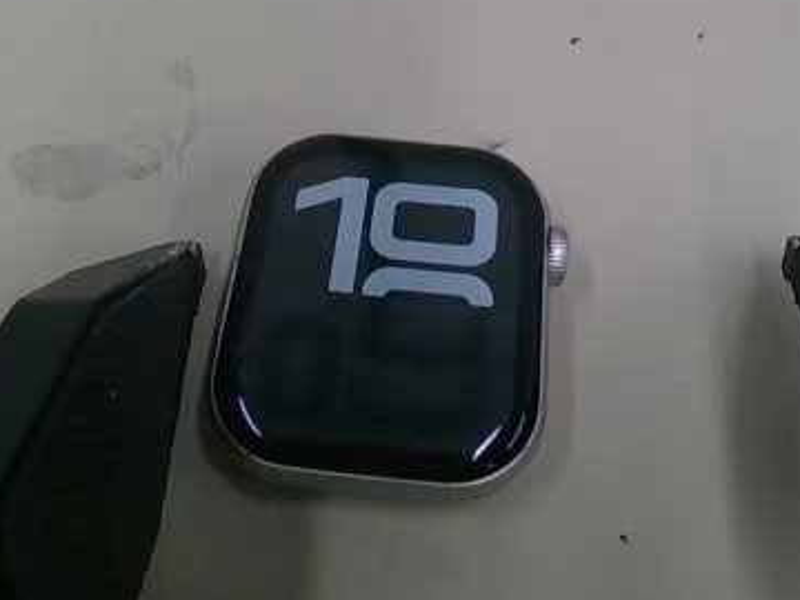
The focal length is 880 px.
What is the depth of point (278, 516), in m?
0.089
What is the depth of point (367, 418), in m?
0.088
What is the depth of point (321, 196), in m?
0.099
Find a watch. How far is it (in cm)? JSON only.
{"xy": [385, 318], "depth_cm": 9.2}
